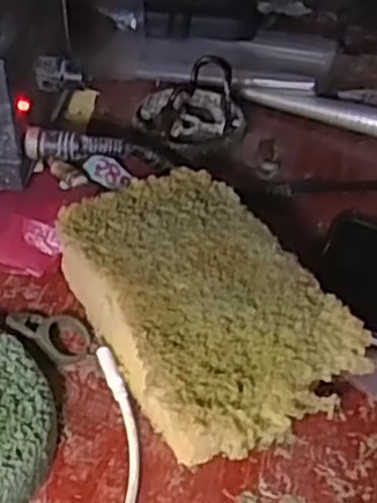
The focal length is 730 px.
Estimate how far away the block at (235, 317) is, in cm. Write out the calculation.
Edge pixels: (130, 182), (283, 442)
True size ≈ 13.8 cm
Apparent size = √((283 − 130)² + (442 − 182)²) = 302 px
Distance from the camera = focal length × true size / apparent size = 730 × 13.8 / 302 = 33.4 cm
